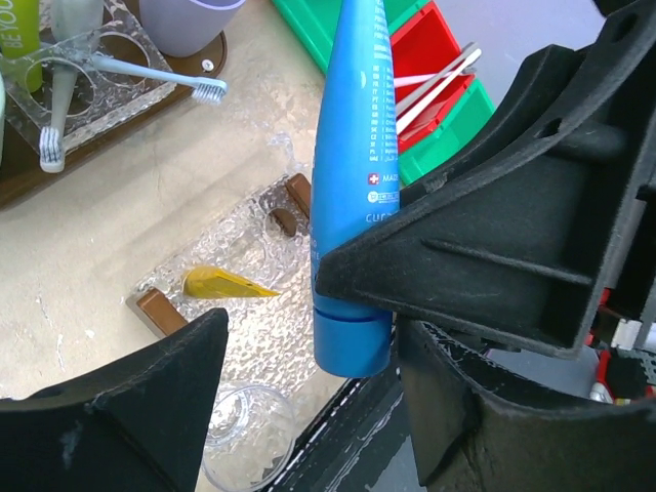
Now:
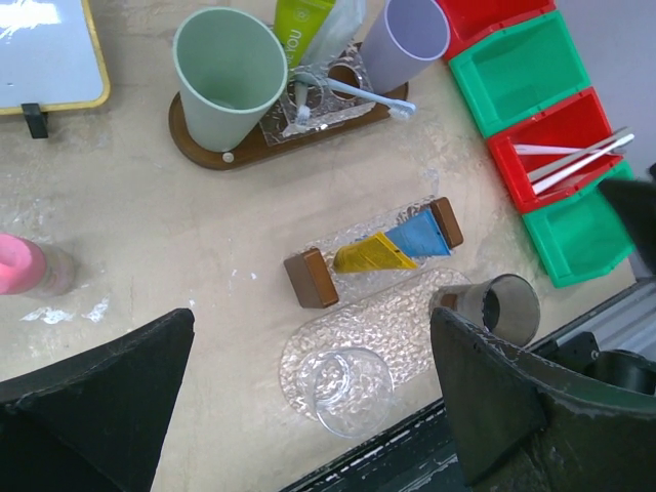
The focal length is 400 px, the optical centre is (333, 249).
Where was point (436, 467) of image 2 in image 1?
[361, 444]
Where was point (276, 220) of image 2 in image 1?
[98, 255]
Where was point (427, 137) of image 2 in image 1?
[267, 95]
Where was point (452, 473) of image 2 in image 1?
[378, 442]
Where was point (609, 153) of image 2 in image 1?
[461, 73]
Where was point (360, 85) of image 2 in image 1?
[147, 58]
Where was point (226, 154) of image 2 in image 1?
out of view
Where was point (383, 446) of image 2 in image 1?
[304, 449]
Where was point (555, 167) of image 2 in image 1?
[411, 100]
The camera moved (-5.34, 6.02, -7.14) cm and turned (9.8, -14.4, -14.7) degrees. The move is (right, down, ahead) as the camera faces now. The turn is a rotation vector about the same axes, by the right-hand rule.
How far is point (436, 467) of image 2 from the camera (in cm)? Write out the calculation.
Match in image 1: (361, 444)
Lens distortion: small
Without the rotation = (361, 444) rotated by (-9.8, 14.4, 14.7) degrees = (405, 561)
Shift in y = 561 - 467 = 94 px
Pixels from centre = 561 - 249 = 312 px
Depth = (focal length * move down - pixels from centre * move ahead) / shift = (400 * 6.02 - 312 * (-7.14)) / 94 = (2408 - (-2227.68)) / 94 = 4635.68 / 94 = 49.3 cm
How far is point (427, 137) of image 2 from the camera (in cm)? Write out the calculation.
Match in image 1: (267, 95)
Lens distortion: small
Without the rotation = (267, 95) rotated by (-9.8, 14.4, 14.7) degrees = (399, 170)
Shift in y = 170 - 137 = 33 px
Pixels from centre = 170 - 249 = -79 px
Depth = (focal length * move down - pixels from centre * move ahead) / shift = (400 * 6.02 - (-79) * (-7.14)) / 33 = (2408 - 564.06) / 33 = 1843.94 / 33 = 55.9 cm
